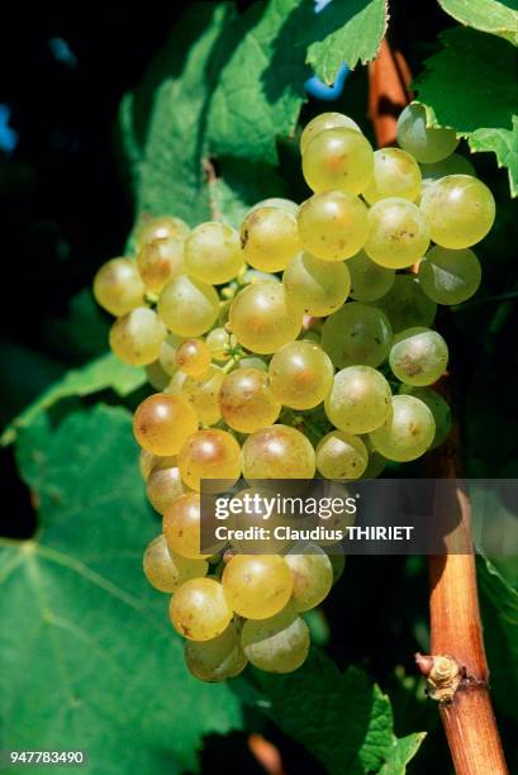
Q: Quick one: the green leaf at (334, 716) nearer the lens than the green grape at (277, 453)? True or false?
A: False
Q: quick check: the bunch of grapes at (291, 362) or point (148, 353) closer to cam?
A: The bunch of grapes at (291, 362)
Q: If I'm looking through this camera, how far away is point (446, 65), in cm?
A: Approx. 31.6 centimeters
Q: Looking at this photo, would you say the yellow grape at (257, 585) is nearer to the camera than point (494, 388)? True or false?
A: True
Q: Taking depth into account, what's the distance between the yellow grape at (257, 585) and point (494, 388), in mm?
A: Approx. 114 millimeters
